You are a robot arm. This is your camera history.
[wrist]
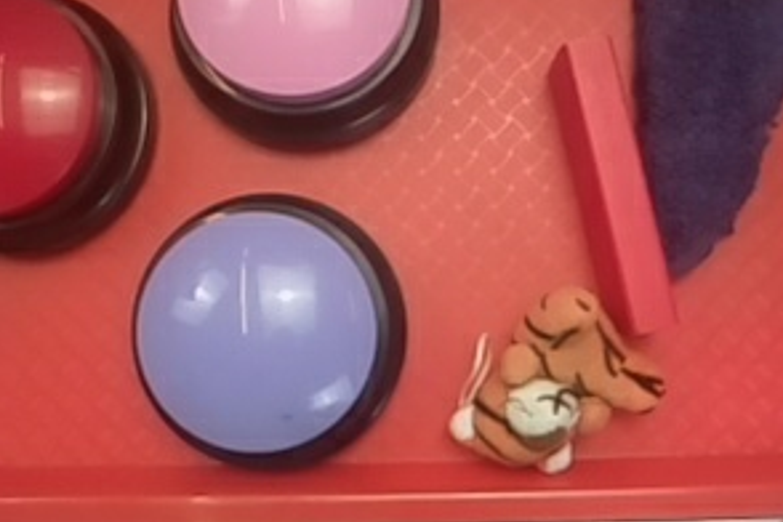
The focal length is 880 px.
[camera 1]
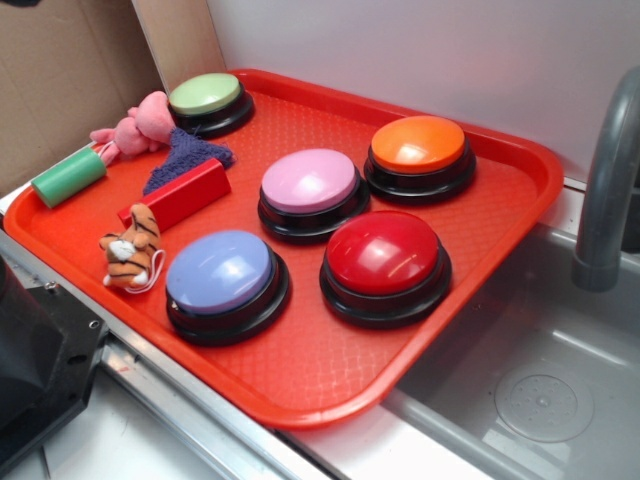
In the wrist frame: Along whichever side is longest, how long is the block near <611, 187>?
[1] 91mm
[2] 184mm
[1]
